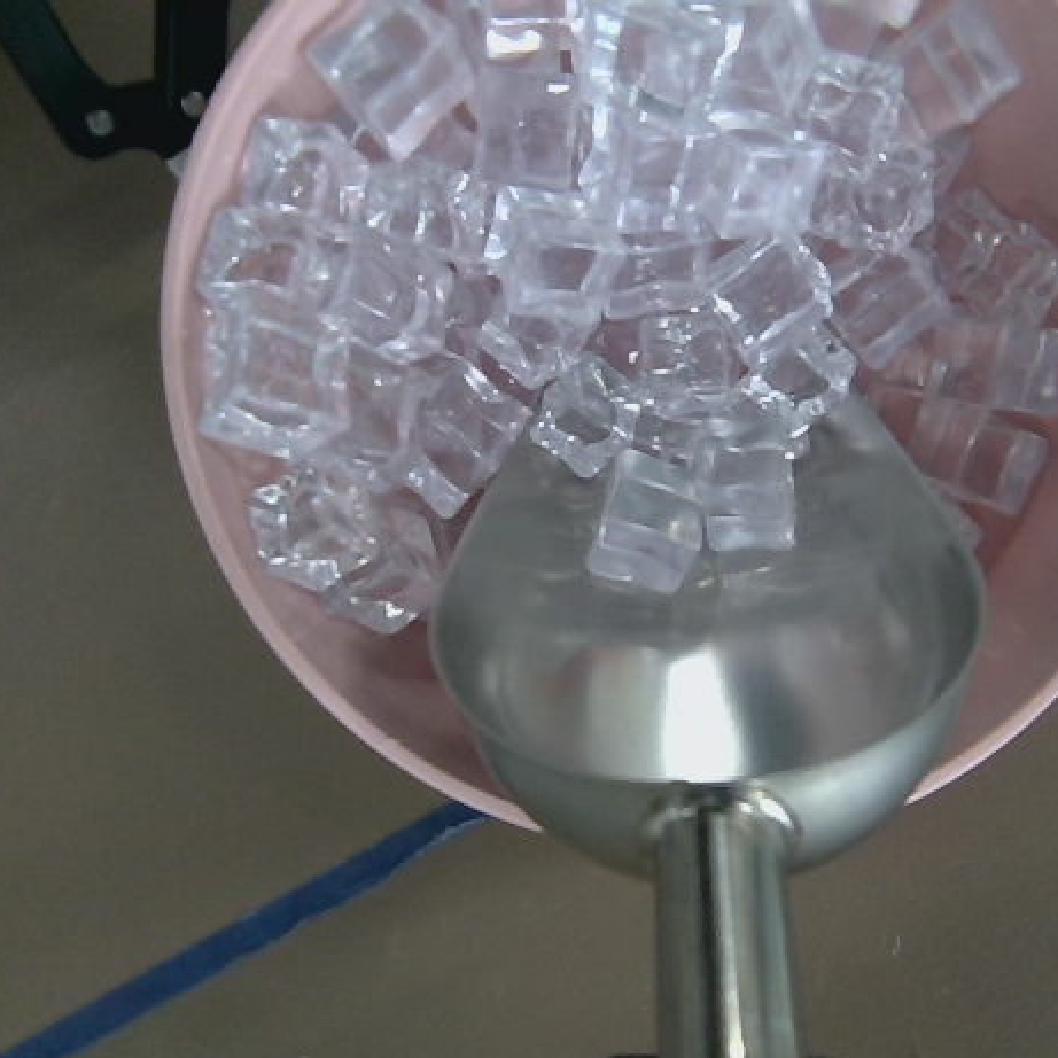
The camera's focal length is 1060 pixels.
what depth is the scoop at
Report lengths in cm. Roughly is fine.
16 cm
What width must the gripper clear to close on the ice @ (646, 545)? Report lengths in cm. Roughly is fine.
2 cm
How far are the ice @ (646, 545) and the scoop @ (712, 735) from each other? Report lengths in cm. Roughly is fine.
5 cm
Range to the ice @ (646, 545)? Report lengths in cm. Roughly is fine.
19 cm
